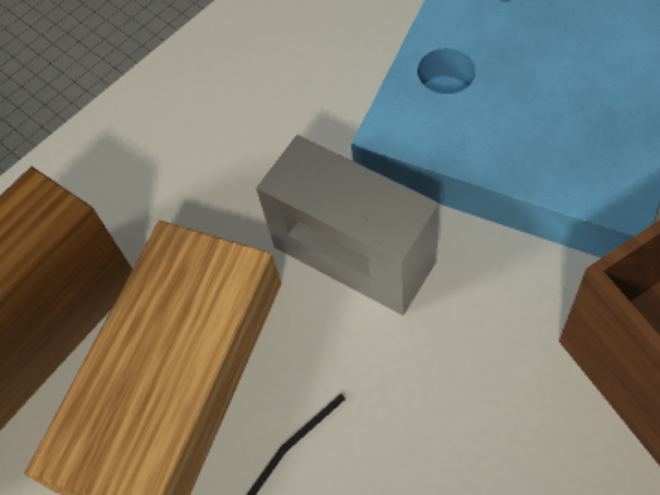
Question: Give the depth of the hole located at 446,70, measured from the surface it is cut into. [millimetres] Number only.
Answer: 21

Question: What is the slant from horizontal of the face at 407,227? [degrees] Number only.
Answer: 1

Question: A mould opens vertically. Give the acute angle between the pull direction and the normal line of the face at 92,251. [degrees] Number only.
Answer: 90

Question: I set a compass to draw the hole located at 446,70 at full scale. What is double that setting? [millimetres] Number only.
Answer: 26

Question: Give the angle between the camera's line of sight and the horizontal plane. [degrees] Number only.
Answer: 62

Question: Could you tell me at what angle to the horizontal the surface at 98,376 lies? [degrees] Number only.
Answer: 0

